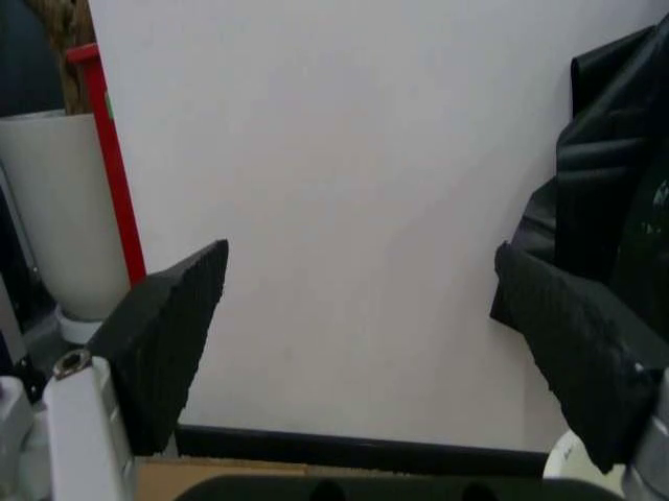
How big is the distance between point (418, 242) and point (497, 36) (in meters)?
0.185

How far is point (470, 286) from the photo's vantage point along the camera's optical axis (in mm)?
405

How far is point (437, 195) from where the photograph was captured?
39.5cm

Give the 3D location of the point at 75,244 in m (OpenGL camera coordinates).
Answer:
(-0.611, 0.013, -0.796)

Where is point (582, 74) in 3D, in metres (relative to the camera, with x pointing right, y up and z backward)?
(0.252, 0.135, -0.340)

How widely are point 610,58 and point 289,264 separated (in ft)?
1.258

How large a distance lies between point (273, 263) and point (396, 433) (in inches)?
9.27

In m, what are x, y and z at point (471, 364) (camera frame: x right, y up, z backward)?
(0.172, -0.104, -0.418)

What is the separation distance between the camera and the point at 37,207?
77.9 cm

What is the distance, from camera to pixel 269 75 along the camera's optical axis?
39.9cm

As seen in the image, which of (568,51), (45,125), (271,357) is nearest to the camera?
(568,51)

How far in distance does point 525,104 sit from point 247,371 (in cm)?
42.6

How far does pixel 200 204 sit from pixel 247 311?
125mm

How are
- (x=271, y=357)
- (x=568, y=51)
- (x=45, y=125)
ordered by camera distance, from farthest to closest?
(x=45, y=125) > (x=271, y=357) > (x=568, y=51)

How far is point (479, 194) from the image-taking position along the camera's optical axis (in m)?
0.386

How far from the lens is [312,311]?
1.461 ft

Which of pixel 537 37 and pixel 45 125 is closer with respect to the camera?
pixel 537 37

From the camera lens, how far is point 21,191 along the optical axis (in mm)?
782

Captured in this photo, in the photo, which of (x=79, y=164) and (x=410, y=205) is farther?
(x=79, y=164)

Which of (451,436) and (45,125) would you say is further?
(45,125)

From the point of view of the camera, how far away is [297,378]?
46.2 cm

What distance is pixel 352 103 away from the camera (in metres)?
0.397

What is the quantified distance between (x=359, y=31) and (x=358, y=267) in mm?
206
